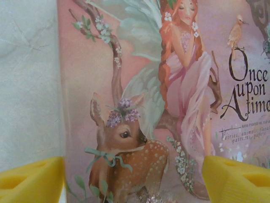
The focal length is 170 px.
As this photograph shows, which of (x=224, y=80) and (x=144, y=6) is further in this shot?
(x=224, y=80)

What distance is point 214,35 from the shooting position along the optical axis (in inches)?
4.63

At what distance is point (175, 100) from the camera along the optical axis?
10.0 cm

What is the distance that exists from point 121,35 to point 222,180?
0.08 meters

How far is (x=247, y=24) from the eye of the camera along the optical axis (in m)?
0.14

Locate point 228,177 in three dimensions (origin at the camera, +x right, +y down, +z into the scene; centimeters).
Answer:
(4.1, 3.2, 7.0)

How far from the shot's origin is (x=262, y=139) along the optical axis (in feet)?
0.47

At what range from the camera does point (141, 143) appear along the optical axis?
3.48 inches

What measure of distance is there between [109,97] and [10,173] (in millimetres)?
54

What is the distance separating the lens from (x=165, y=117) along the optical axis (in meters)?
0.10

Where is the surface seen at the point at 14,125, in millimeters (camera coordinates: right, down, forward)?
(-65, 13, 90)

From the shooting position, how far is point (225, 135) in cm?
12.2

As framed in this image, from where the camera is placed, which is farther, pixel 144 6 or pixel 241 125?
pixel 241 125

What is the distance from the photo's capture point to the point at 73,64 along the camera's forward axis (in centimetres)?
7.3

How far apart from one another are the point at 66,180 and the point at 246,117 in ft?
0.46

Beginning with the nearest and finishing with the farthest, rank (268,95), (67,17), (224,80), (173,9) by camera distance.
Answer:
(67,17)
(173,9)
(224,80)
(268,95)

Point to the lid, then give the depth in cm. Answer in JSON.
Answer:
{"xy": [139, 105], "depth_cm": 8.8}

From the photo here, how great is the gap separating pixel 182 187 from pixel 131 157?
0.04 meters
